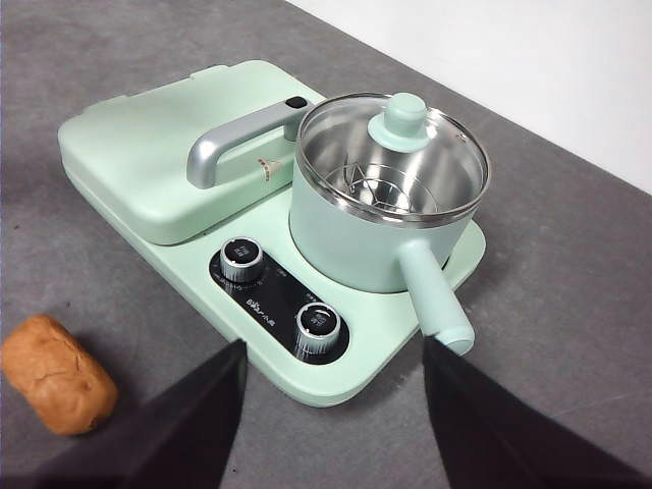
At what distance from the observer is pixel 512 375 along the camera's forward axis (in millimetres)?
406

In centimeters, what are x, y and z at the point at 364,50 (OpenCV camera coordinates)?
(5.1, -33.0, 78.9)

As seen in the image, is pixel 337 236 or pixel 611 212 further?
pixel 611 212

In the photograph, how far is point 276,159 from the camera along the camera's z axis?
1.379 feet

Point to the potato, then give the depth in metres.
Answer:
(57, 373), 0.303 metres

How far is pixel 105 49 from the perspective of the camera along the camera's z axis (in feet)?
2.18

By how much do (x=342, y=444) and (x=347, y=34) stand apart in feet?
2.33

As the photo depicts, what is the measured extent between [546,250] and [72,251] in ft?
1.61

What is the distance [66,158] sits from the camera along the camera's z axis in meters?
0.41

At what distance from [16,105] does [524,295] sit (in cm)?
61.8

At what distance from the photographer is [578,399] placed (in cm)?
39.9

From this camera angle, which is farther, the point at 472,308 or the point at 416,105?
the point at 472,308

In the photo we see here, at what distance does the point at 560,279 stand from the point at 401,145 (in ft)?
0.88

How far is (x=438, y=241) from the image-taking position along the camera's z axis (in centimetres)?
34.0

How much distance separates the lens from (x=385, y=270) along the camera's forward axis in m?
0.35

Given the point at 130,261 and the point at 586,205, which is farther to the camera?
the point at 586,205

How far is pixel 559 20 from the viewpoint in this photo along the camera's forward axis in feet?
2.00

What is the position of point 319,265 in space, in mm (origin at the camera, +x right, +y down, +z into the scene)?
(-12, 18, 376)
